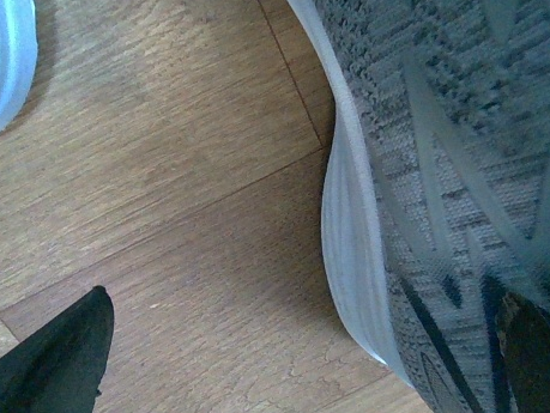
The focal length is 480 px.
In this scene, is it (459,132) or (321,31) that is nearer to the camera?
(459,132)

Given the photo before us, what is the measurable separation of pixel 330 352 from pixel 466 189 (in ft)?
0.40

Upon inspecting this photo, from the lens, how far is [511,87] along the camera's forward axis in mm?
79

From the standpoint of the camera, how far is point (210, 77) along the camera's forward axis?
0.15 meters

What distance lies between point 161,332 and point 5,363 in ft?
0.35

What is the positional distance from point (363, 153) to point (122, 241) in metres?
0.09

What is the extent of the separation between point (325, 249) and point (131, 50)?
0.10 m

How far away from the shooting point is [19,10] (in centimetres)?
12.4

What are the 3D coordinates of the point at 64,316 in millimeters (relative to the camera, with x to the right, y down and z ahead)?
(-39, 20, 86)

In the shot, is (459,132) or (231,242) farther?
(231,242)

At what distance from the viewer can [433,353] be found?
120 mm

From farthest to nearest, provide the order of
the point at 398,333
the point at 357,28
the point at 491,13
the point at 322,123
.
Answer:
the point at 322,123
the point at 398,333
the point at 357,28
the point at 491,13

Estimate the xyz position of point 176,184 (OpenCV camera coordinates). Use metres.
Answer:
(-0.033, -0.007, 0.161)

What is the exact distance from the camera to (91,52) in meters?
0.14

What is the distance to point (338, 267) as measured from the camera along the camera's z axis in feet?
0.55

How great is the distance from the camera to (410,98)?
0.313ft

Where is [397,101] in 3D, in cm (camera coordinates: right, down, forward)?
(2.5, -2.2, 9.9)

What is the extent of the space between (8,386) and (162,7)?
0.12m

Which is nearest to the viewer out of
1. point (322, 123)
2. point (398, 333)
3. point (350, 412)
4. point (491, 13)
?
point (491, 13)

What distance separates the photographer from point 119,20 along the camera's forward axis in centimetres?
14.2

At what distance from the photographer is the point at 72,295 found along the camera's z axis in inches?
6.56

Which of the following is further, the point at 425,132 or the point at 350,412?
the point at 350,412

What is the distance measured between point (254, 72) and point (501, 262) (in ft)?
0.32
